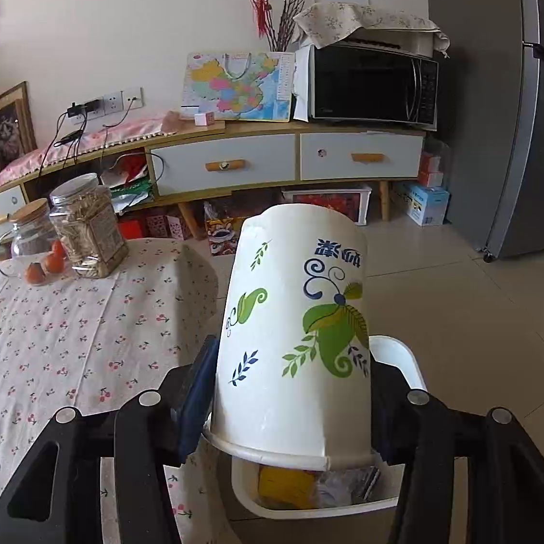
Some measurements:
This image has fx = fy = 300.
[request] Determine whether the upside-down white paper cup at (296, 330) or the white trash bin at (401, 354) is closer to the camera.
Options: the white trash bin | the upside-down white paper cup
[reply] the upside-down white paper cup
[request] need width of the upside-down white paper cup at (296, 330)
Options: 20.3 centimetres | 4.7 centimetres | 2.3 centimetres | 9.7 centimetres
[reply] 4.7 centimetres
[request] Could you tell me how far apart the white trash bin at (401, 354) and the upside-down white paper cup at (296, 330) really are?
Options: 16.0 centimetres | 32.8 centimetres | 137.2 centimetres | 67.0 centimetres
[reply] 32.8 centimetres
